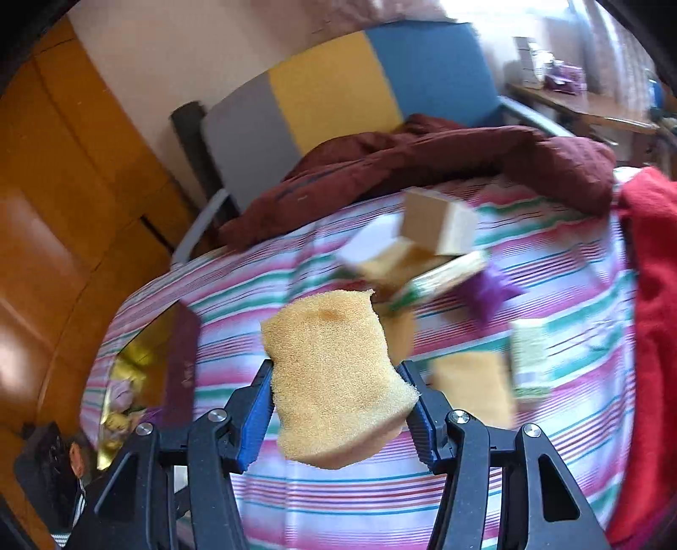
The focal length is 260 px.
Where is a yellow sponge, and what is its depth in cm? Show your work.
Position in the image: (334, 377)
Edge pixels: (272, 399), (391, 359)
Size in the image = √((391 − 272)² + (399 − 359)²) = 126 px
True size ≈ 5.3 cm
Depth = focal length × true size / size in the image = 260 × 5.3 / 126 = 10.9 cm
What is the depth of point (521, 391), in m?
0.14
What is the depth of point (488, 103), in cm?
62.0
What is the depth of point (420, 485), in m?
0.16
